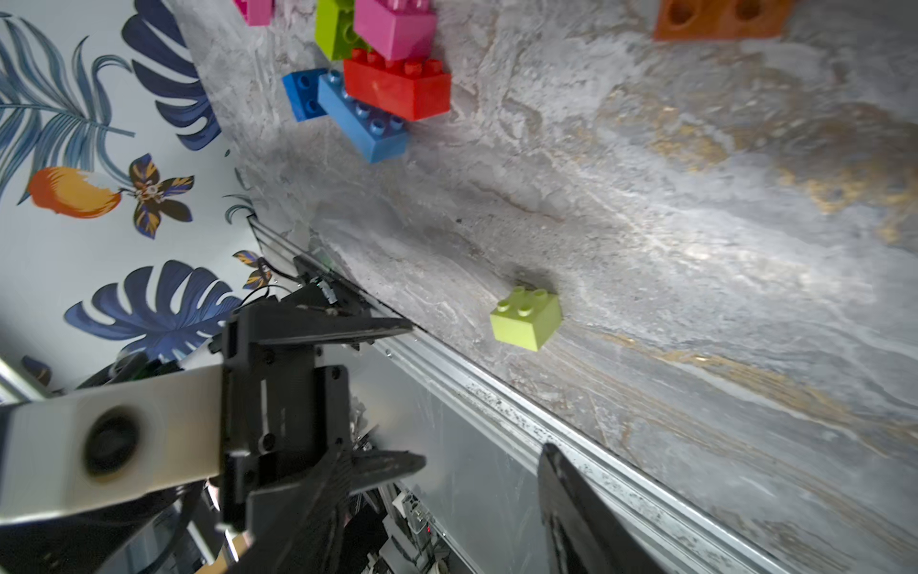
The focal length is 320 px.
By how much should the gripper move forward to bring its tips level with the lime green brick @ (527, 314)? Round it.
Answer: approximately 4 inches
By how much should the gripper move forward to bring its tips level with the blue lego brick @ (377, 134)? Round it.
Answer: approximately 7 inches
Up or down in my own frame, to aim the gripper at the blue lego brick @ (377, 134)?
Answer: up
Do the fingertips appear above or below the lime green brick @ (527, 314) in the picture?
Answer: below
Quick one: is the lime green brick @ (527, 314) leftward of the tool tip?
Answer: nope
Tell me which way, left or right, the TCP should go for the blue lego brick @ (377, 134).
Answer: left
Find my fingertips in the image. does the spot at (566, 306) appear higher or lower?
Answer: higher
